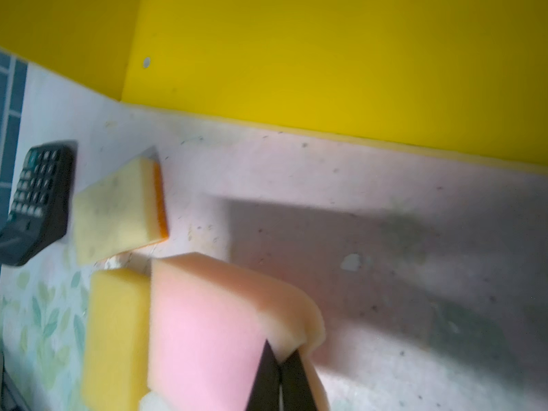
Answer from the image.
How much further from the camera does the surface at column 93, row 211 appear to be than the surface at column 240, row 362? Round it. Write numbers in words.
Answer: fourteen centimetres
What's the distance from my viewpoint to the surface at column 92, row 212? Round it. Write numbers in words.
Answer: twenty-three centimetres
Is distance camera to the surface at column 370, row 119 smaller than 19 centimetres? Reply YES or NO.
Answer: YES
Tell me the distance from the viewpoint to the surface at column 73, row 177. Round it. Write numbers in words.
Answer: twenty-nine centimetres
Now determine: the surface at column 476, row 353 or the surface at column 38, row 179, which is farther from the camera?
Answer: the surface at column 38, row 179
